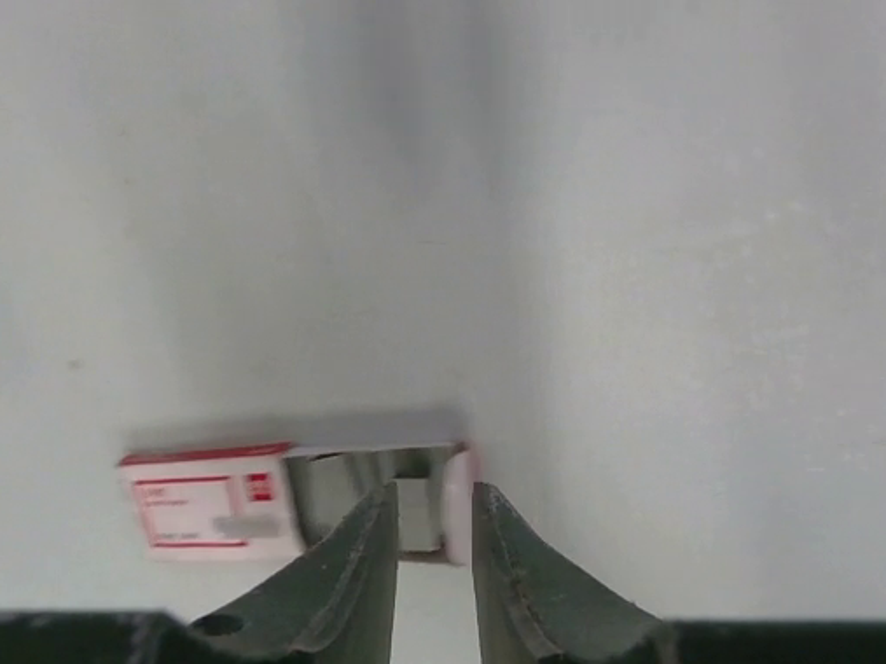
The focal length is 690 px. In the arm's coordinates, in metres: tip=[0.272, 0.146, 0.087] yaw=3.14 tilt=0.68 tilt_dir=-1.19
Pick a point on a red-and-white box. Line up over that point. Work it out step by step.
Red-and-white box: pixel (208, 504)
Spot straight below the gripper: (497, 421)
Gap right in the image: about -0.099 m
Gap up in the image: about -0.034 m
Image right, in the arm's axes = (cos(yaw), sin(yaw)) = (cos(3.14), sin(3.14)) = (-1.000, 0.002)
Image up, in the arm's axes = (-sin(yaw), cos(yaw)) = (-0.002, -1.000)
Move = gap right * image right + gap up * image up = -0.099 * (-1.000, 0.002) + (-0.034) * (-0.002, -1.000) = (0.099, 0.034) m
Goal = tip + move = (0.272, 0.146) + (0.099, 0.034) = (0.371, 0.180) m
Length of the move = sqrt(0.099^2 + 0.034^2) = 0.105 m
Lined up before the move (within 0.02 m)? 0.105 >= 0.02, so no
